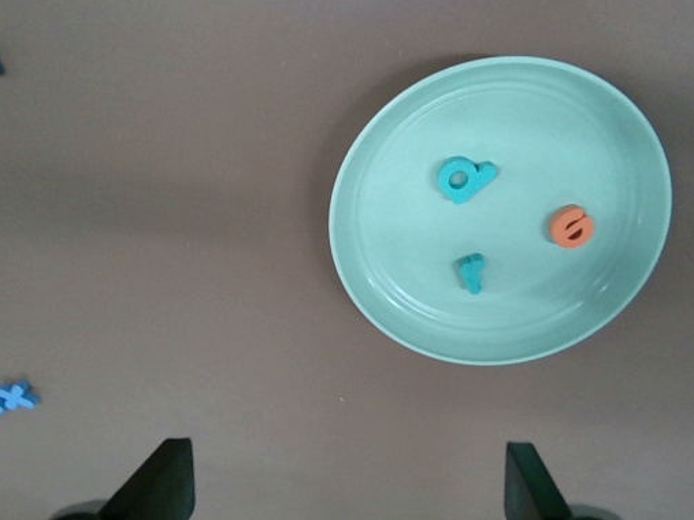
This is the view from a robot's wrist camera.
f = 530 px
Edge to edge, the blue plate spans 19.5cm.
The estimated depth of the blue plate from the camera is 30.0cm.
